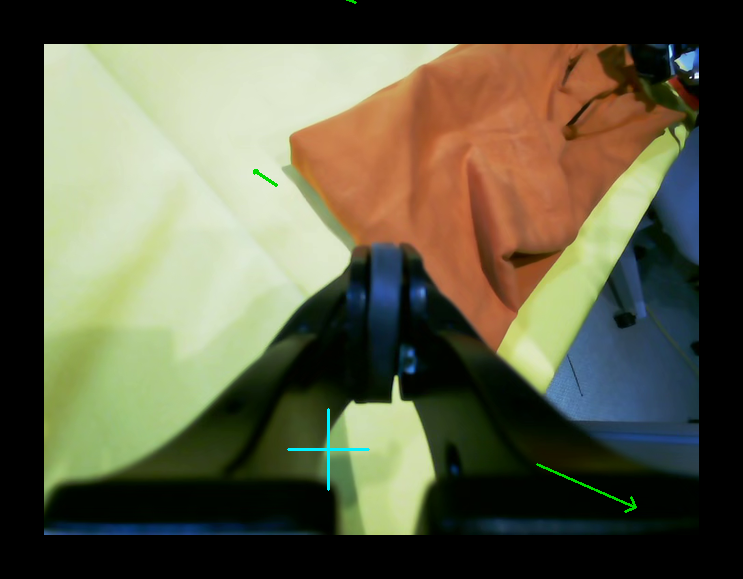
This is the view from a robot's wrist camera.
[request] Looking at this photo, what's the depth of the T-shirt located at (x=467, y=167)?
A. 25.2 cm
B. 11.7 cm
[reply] A
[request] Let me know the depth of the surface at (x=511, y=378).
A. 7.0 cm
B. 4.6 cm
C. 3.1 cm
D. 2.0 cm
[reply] A
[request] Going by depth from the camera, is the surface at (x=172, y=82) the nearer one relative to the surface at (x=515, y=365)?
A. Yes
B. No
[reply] A
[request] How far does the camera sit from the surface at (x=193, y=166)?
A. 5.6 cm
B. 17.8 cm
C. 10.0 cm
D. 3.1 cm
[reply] B
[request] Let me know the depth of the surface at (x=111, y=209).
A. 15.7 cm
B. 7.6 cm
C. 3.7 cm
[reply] A
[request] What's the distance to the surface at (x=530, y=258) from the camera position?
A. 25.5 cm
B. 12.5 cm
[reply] A
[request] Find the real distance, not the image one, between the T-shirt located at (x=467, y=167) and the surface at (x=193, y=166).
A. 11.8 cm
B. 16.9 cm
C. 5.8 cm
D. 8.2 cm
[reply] B
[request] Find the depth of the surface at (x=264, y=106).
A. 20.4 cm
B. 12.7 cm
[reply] A
